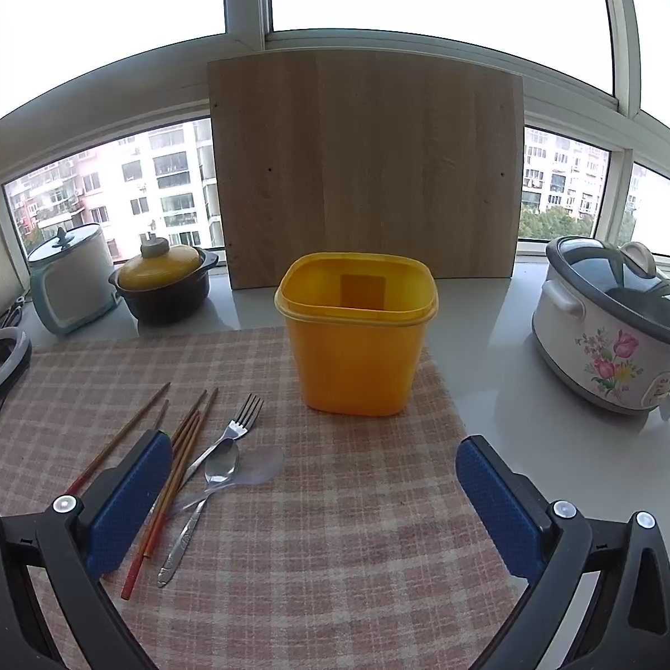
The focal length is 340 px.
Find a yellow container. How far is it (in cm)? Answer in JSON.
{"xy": [357, 311], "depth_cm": 27.3}
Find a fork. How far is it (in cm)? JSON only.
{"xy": [242, 422], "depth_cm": 36.3}
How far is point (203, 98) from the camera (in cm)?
45.6
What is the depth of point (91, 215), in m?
0.624
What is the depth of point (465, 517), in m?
0.253
